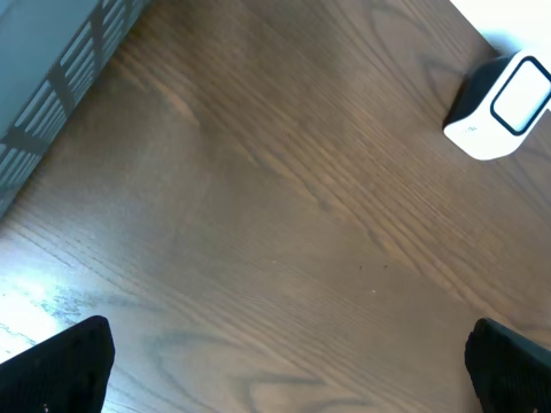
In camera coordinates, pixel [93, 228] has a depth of 14.3 inches.
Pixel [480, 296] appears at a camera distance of 21.6 inches.
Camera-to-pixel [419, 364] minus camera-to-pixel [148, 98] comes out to 5.2 inches.
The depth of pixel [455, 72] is 20.4 inches.
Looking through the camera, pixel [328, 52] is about 17.6 inches away.
